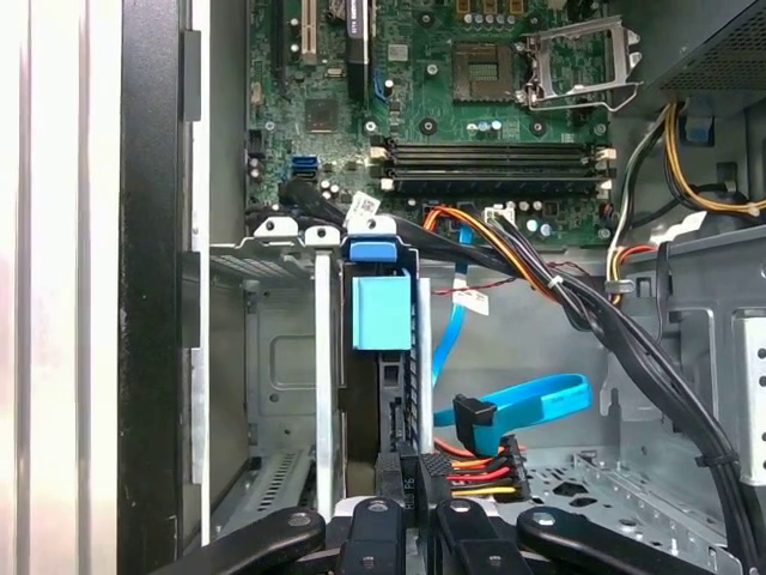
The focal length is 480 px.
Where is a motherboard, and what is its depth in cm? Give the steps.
Pixel: (389, 101)
Edge pixels: (249, 124), (607, 124)
Span in pixels = 607 - 249 = 358 px
Actual span ≈ 24.1 cm
Depth = focal length * actual span / span in pixels = 480 * 24.1 / 358 = 32.3 cm
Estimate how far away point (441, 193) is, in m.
0.305
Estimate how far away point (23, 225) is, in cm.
32.2
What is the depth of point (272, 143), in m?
0.311
